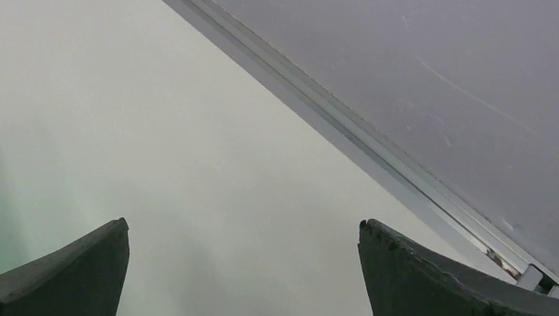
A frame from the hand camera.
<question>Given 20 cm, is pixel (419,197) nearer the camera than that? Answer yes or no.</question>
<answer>no</answer>
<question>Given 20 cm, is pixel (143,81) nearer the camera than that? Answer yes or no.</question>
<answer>no</answer>
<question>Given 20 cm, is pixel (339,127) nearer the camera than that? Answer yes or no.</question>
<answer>no</answer>
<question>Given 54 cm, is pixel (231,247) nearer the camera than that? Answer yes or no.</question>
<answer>yes</answer>
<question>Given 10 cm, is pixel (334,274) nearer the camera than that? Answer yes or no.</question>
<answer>no</answer>
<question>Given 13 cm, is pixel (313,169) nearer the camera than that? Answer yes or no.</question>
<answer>no</answer>
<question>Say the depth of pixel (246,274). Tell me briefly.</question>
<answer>The camera is separated from pixel (246,274) by 23 cm.</answer>
